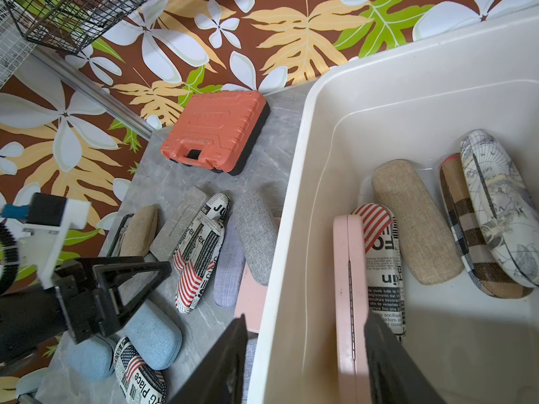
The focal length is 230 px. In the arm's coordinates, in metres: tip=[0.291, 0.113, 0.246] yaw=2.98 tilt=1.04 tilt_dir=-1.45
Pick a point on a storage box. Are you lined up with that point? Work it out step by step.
Storage box: at (523, 76)
Spot straight below the gripper: (362, 335)
Offset right in the picture: about 0.173 m
Offset up in the picture: about 0.189 m
Picture right, in the arm's axes = (cos(yaw), sin(yaw)) = (cos(2.98), sin(2.98)) = (-0.987, 0.161)
Picture up, in the arm's axes = (-sin(yaw), cos(yaw)) = (-0.161, -0.987)
Move = offset right * picture right + offset up * picture up = 0.173 * (-0.987, 0.161) + 0.189 * (-0.161, -0.987) = (-0.201, -0.159) m
Target = tip + move = (0.291, 0.113) + (-0.201, -0.159) = (0.090, -0.046) m
Distance to move = sqrt((-0.201)^2 + (-0.159)^2) = 0.256 m
Lined up (within 0.02 m)? 0.256 >= 0.02, so no
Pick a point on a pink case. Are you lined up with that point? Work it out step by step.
Pink case: at (350, 276)
Spot straight below the gripper: (362, 335)
Offset right in the picture: about -0.003 m
Offset up in the picture: about 0.045 m
Picture right, in the arm's axes = (cos(yaw), sin(yaw)) = (cos(2.98), sin(2.98)) = (-0.987, 0.161)
Picture up, in the arm's axes = (-sin(yaw), cos(yaw)) = (-0.161, -0.987)
Move = offset right * picture right + offset up * picture up = -0.003 * (-0.987, 0.161) + 0.045 * (-0.161, -0.987) = (-0.004, -0.045) m
Target = tip + move = (0.291, 0.113) + (-0.004, -0.045) = (0.287, 0.068) m
Distance to move = sqrt((-0.004)^2 + (-0.045)^2) = 0.045 m
Lined up (within 0.02 m)? 0.045 >= 0.02, so no
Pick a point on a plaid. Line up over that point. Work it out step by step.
Plaid: at (487, 274)
Spot straight below the gripper: (362, 335)
Offset right in the picture: about 0.115 m
Offset up in the picture: about 0.049 m
Picture right, in the arm's axes = (cos(yaw), sin(yaw)) = (cos(2.98), sin(2.98)) = (-0.987, 0.161)
Picture up, in the arm's axes = (-sin(yaw), cos(yaw)) = (-0.161, -0.987)
Move = offset right * picture right + offset up * picture up = 0.115 * (-0.987, 0.161) + 0.049 * (-0.161, -0.987) = (-0.121, -0.030) m
Target = tip + move = (0.291, 0.113) + (-0.121, -0.030) = (0.170, 0.083) m
Distance to move = sqrt((-0.121)^2 + (-0.030)^2) = 0.125 m
Lined up to begin with (within 0.02 m)? 0.125 >= 0.02, so no
